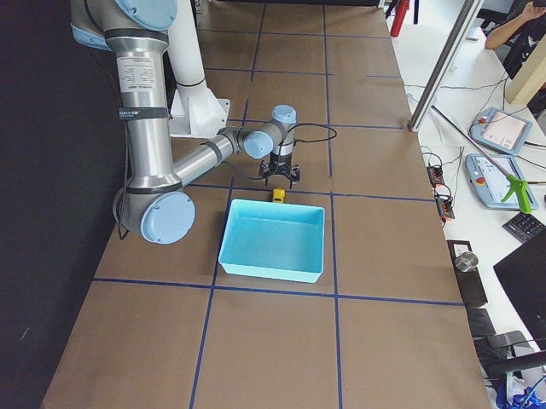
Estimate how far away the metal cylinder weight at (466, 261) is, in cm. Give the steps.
Opposite edges: (454, 261), (477, 261)
Real size ≈ 7.8 cm
Apparent size = 477 - 454 = 23 px
Focal length ≈ 320 px
Distance = focal length × real size / apparent size = 320 × 7.8 / 23 = 108.5 cm
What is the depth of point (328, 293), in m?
1.010
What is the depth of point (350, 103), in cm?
156.3
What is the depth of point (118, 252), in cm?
109.2
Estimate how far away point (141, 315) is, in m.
0.971
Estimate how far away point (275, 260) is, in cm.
106.7
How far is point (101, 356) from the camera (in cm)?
91.1
